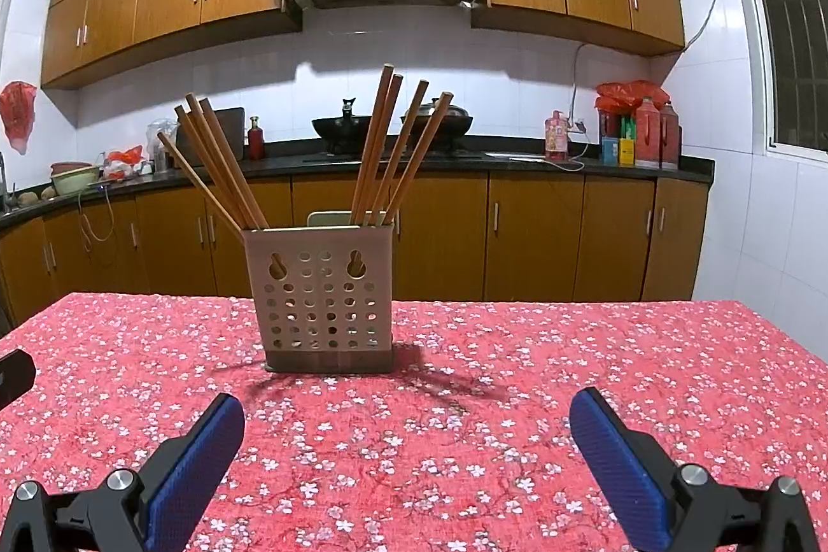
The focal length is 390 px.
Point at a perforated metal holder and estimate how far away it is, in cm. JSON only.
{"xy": [321, 302], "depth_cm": 34.3}
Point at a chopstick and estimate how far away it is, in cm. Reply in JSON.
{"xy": [445, 95], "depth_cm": 25.8}
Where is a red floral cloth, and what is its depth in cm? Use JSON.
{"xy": [414, 530], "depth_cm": 20.2}
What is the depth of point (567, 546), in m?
0.180
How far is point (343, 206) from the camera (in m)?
1.464
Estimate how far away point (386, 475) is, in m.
0.245
